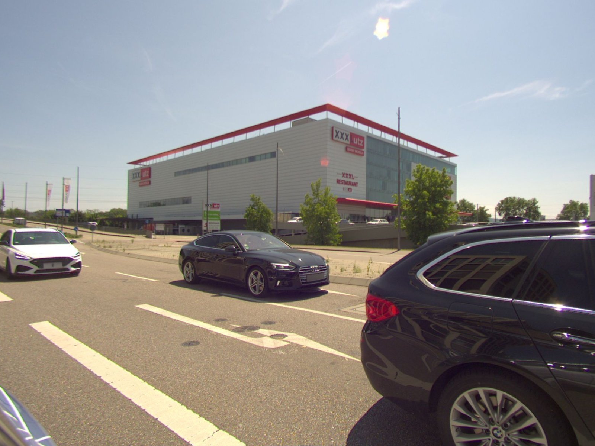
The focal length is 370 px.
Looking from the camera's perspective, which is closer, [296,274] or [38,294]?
[296,274]

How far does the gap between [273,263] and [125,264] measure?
1082cm

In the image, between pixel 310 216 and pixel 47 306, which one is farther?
pixel 310 216

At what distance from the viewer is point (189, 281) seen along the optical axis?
9727 mm

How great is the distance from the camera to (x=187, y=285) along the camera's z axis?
9708mm

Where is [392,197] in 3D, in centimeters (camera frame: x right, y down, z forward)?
(930, -239, 3594)

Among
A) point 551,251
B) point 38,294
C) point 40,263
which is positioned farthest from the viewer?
point 40,263

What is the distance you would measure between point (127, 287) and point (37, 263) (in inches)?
146

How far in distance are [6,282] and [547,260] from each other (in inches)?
497

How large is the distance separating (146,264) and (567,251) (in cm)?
1631

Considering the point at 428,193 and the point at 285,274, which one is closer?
the point at 285,274

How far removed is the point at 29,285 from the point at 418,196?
29.4 meters

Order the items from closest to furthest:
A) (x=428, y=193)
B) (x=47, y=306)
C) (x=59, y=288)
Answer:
(x=47, y=306), (x=59, y=288), (x=428, y=193)

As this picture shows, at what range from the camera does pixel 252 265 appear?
26.1 ft

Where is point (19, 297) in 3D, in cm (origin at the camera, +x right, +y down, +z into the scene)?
(-592, 154, 808)

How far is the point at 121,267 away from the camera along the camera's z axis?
1488 cm

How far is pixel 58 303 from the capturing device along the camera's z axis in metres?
7.38

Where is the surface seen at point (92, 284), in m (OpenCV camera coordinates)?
(-5.34, 1.56, 9.84)

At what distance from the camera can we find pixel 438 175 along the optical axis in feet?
110

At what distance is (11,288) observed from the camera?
933cm

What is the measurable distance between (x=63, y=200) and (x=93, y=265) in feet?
235

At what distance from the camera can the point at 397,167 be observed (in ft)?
99.5

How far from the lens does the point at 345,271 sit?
36.7 feet
